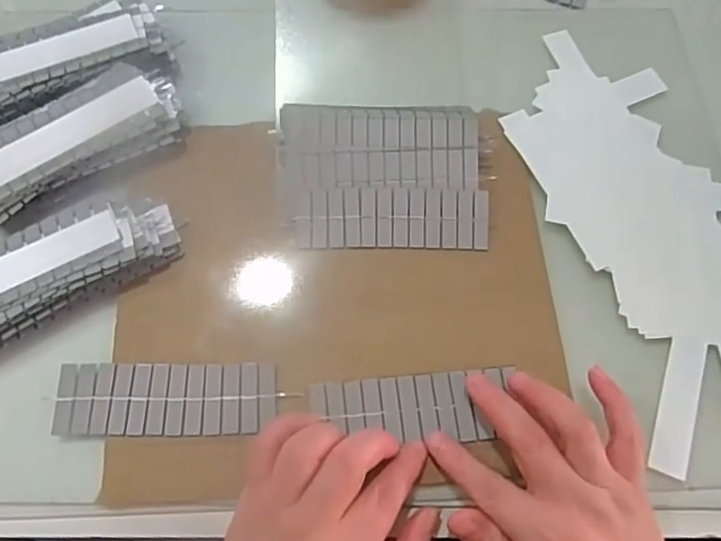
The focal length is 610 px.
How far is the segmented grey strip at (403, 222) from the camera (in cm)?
39.7
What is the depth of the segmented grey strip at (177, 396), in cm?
35.4
